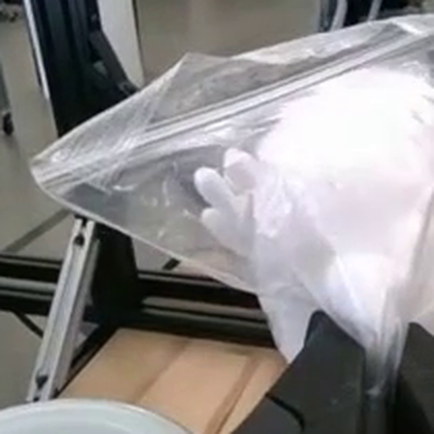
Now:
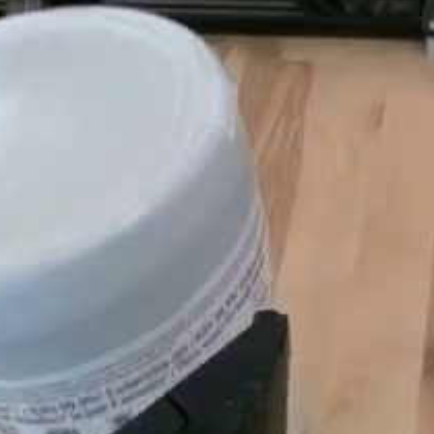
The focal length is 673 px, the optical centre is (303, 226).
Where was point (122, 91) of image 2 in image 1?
out of view
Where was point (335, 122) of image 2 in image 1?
out of view
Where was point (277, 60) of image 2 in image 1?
hidden
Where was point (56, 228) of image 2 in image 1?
out of view
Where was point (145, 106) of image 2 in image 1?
out of view
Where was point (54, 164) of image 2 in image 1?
out of view
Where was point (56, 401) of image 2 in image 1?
out of view
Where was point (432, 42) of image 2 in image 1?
out of view
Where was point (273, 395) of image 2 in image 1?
on the gripper
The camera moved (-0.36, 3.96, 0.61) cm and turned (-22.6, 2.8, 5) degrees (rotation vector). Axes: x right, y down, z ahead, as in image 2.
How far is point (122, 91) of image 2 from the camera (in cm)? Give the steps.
Same point in image 1: out of view, so can't triangulate
Depth ≈ 16.6 cm
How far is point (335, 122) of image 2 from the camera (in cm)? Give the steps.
Same point in image 1: out of view, so can't triangulate
Depth ≈ 47.8 cm
